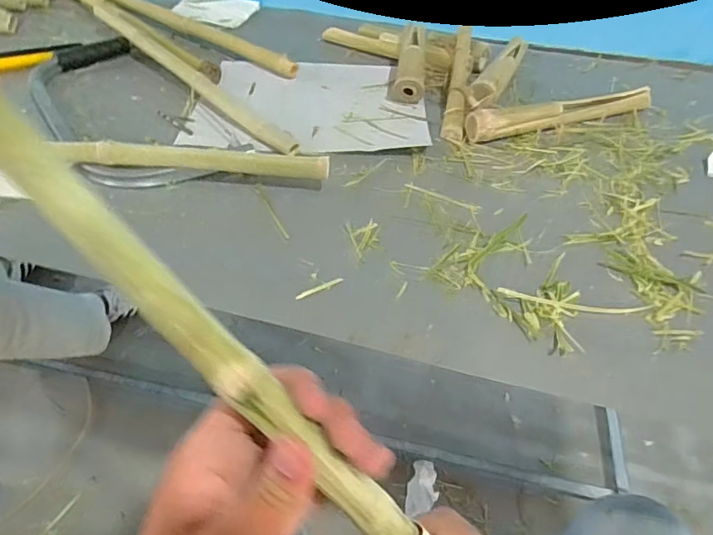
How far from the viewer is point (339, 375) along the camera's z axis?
1.279 m

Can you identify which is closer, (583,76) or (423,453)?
(583,76)

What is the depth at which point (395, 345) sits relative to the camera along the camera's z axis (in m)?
0.340

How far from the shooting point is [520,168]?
520 millimetres

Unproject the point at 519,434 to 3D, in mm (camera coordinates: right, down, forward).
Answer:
(399, 410, 1217)

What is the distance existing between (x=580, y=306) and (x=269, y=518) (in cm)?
27.3

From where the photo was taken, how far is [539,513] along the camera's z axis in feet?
3.534

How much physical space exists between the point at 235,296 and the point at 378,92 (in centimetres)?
40.4

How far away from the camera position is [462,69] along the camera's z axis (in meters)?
0.627

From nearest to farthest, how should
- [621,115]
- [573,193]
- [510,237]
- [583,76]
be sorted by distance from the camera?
[510,237] → [573,193] → [621,115] → [583,76]

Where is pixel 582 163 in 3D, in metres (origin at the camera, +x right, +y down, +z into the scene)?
(0.240, -0.111, 0.528)

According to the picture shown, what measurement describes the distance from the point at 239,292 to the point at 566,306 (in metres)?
0.242

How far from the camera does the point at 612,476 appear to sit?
44.70 inches

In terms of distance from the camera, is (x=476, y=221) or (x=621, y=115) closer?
(x=476, y=221)

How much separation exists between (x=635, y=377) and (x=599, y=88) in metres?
0.494

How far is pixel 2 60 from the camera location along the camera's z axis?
607mm

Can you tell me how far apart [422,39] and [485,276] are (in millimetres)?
426

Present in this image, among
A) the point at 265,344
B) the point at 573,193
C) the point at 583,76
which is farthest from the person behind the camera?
the point at 265,344

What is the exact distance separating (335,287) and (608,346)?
0.648 feet

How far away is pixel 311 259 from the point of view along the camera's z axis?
40.2 cm

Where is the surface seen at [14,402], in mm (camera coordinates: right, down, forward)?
(-887, 350, 1286)

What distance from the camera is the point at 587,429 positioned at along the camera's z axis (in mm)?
1231

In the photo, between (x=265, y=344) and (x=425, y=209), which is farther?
(x=265, y=344)
